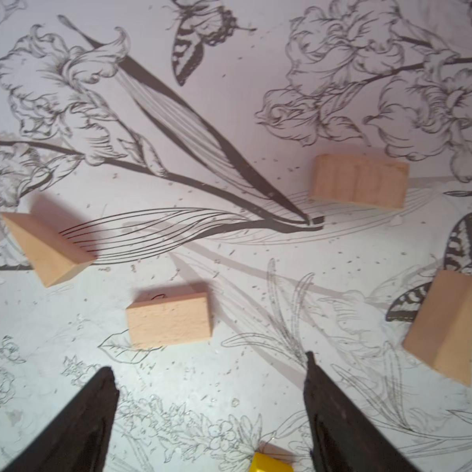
Q: Does moving the tan rectangular block at pixel [439, 341] to the image centre require increasing its x-coordinate?
(A) yes
(B) no
A: B
Q: After mirroring the image left-to-right, on which side of the gripper, left or right, would the tan rectangular block at pixel [439, 341] sit?
(A) left
(B) right
A: A
